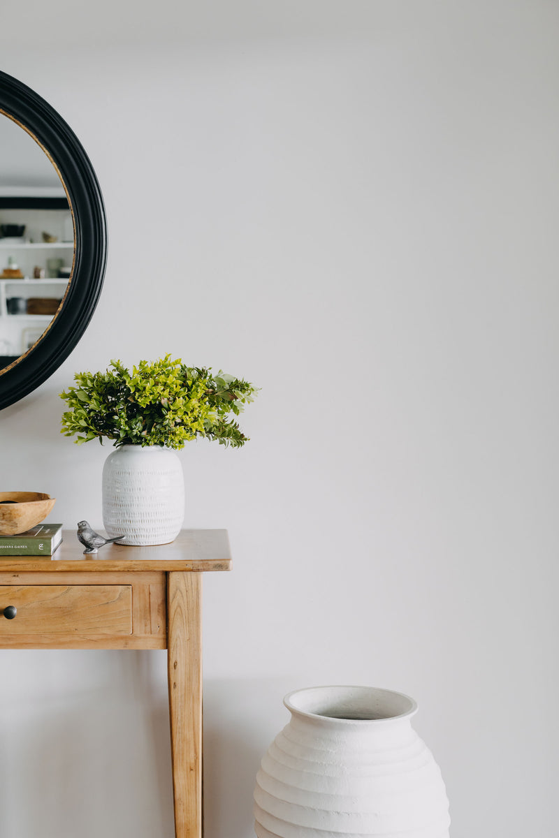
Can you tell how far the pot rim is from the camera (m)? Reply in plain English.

The distance from the camera to the pot rim is 2.27m.

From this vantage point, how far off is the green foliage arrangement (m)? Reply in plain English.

Along the camera's viewing axis, the green foliage arrangement is 2.12m out.

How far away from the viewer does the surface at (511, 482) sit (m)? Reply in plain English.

The camera's distance to the surface at (511, 482) comes out to 2.46m.

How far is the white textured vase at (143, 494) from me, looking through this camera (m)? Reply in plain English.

The distance between the lens and the white textured vase at (143, 494) is 2.12m.

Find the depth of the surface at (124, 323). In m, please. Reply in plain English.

The camera sees the surface at (124, 323) at a depth of 2.41m.

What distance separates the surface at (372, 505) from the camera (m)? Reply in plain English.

The surface at (372, 505) sits 2.44m from the camera.

